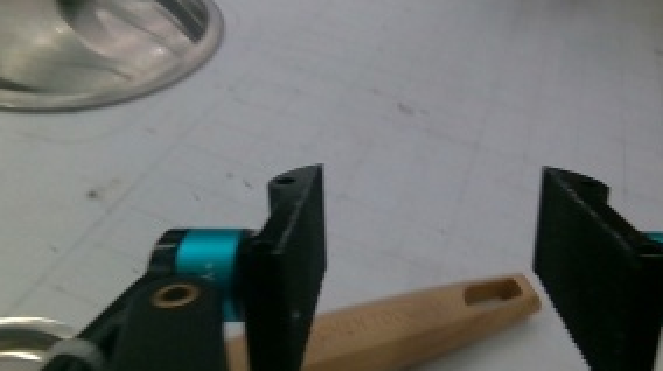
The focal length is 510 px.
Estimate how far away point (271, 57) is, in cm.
28.0
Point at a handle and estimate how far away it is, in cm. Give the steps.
Location: (402, 323)
Opposite edges: (375, 303), (391, 368)
Apparent size = √((391 - 375)² + (368 - 303)²) = 67 px
Physical size ≈ 2.0 cm
Distance = focal length × physical size / apparent size = 510 × 2.0 / 67 = 15.2 cm
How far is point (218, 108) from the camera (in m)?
0.24
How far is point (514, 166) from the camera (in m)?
0.24
